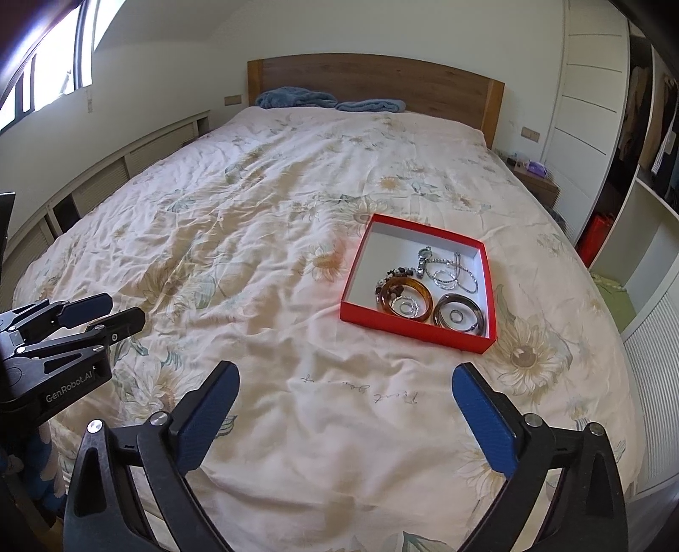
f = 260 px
Measured in 3D, the distance from the spot at pixel (498, 427) to the spot at pixel (360, 257) is 13.3 inches.
Measured in 3D, the distance from the spot at pixel (283, 313) to the spot at pixel (270, 429) is 6.2 inches.
Measured in 3D, the distance from the spot at pixel (400, 395) to the spot at pixel (507, 123) is 82.0 inches.
The distance from the camera to the spot at pixel (507, 123) exceeds that to the spot at pixel (360, 257) by 38.6 inches.
The depth at the spot at pixel (283, 313) is 13.6 inches.
Relative to the spot at pixel (270, 429), the spot at pixel (209, 288) is further back by 5.3 inches.
